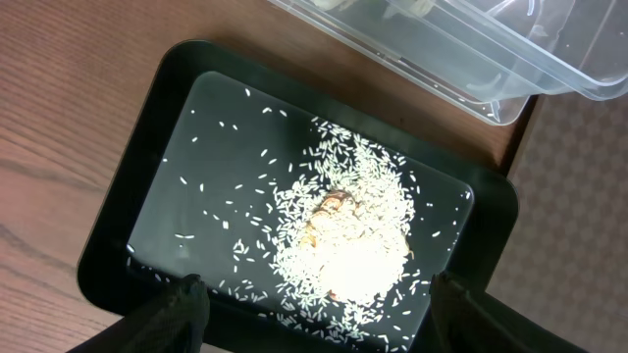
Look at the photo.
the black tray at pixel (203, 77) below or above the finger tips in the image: above
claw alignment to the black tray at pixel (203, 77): left 84 millimetres / up 34 millimetres
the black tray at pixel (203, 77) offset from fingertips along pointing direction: 176 millimetres
